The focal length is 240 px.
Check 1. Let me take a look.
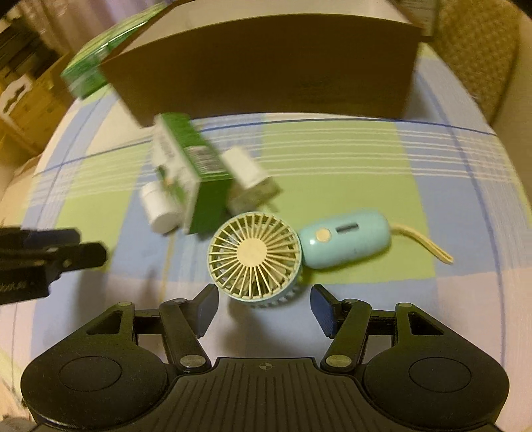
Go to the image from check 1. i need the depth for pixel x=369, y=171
About 21 centimeters from the camera.
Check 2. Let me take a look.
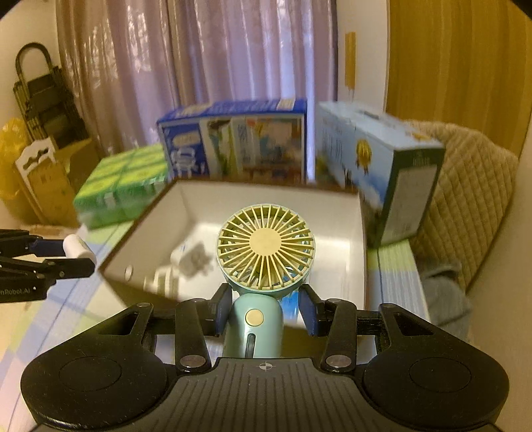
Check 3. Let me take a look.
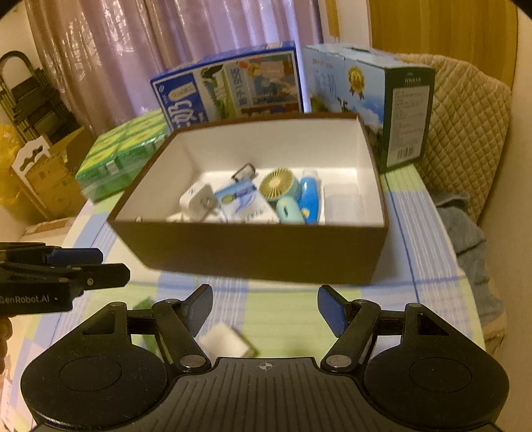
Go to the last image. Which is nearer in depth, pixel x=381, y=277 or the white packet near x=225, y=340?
The closer one is the white packet near x=225, y=340.
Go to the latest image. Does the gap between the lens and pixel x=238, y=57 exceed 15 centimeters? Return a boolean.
true
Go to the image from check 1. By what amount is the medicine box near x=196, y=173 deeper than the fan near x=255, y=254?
The medicine box near x=196, y=173 sits 3 centimeters further back.
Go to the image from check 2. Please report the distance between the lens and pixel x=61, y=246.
Approximately 20 centimeters.
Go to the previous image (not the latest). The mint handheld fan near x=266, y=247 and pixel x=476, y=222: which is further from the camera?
Pixel x=476, y=222, by depth.
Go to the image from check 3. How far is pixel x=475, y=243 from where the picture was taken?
Maybe 49 centimeters.
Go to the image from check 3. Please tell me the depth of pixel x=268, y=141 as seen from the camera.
That's 43 centimeters.
